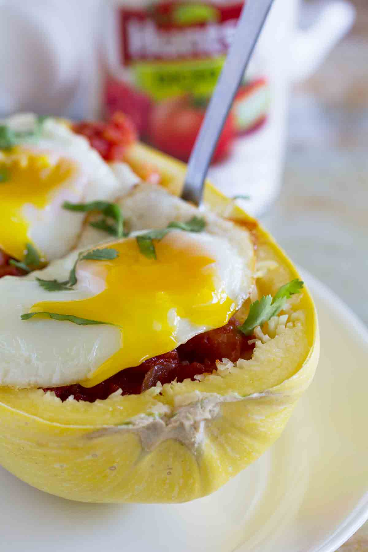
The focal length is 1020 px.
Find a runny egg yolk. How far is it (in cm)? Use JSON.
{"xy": [149, 298], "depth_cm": 36.9}
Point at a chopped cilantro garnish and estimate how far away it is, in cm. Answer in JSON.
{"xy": [64, 317], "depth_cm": 36.7}
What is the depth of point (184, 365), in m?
0.378
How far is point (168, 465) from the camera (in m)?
0.355
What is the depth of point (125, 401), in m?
0.356
